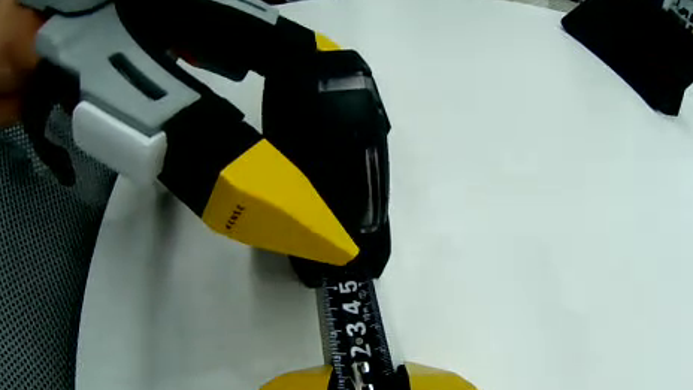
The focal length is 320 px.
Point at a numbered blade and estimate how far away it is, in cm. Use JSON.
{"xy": [351, 320], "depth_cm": 11.8}
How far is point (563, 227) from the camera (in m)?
0.159
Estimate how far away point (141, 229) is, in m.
0.167
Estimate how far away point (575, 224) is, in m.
0.160
